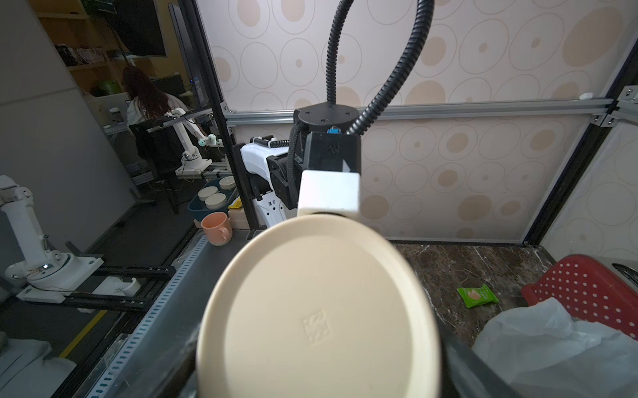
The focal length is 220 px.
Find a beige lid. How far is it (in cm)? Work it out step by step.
Location: (320, 324)
Opposite edges: (206, 306), (429, 306)
Size in the image = 429 − 206 = 223 px
Real size ≈ 7.4 cm
Distance = focal length × real size / size in the image = 220 × 7.4 / 223 = 7.3 cm
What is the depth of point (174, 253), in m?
0.834
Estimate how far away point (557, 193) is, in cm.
68.3
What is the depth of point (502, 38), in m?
0.518
